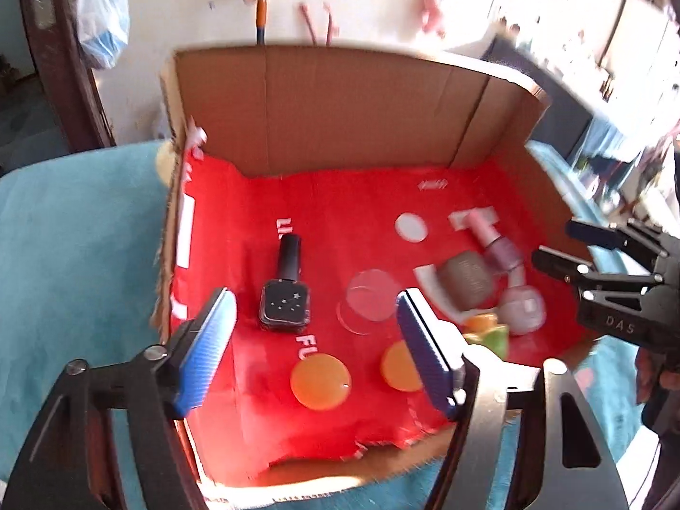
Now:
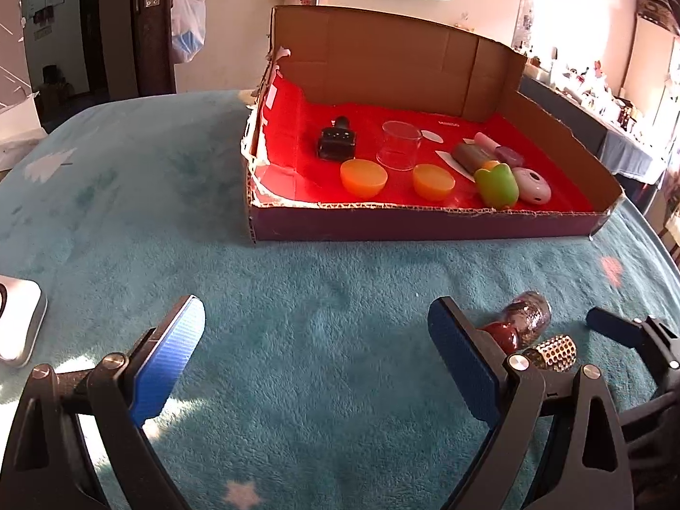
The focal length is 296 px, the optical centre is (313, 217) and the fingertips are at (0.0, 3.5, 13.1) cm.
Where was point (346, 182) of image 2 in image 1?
[299, 403]
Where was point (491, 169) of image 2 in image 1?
[480, 336]
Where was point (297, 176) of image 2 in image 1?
[240, 401]
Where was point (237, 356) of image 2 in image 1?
out of view
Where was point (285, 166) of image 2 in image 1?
[223, 388]
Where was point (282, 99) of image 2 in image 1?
[204, 216]
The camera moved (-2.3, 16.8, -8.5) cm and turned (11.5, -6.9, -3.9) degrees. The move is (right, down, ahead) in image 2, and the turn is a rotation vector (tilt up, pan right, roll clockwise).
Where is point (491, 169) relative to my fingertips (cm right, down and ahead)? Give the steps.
Same point in image 1: (480, 336)
Lens distortion: too large to triangulate
Estimated depth ≈ 22.3 cm
Right of the camera ≈ 15.5 cm
Down from the camera ≈ -4.2 cm
From the fingertips = (right, down, depth) - fingertips = (15.5, -4.2, 22.3) - (0.0, 3.5, 13.1) = (15.5, -7.7, 9.2) cm
Is that point where the fingertips would close? no
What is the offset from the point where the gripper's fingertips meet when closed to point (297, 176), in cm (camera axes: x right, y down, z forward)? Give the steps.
Same point in image 1: (240, 401)
Lens distortion: too large to triangulate
Estimated depth ≈ 21.9 cm
Right of the camera = (x - centre x) · depth / focal length = (297 - 313) · 21.9 / 296 = -1.2 cm
Down from the camera = (y - centre y) · depth / focal length = (176 - 217) · 21.9 / 296 = -3.0 cm
From the fingertips = (right, down, depth) - fingertips = (-1.2, -3.0, 21.9) - (0.0, 3.5, 13.1) = (-1.2, -6.5, 8.8) cm
Is that point where the fingertips would close? no
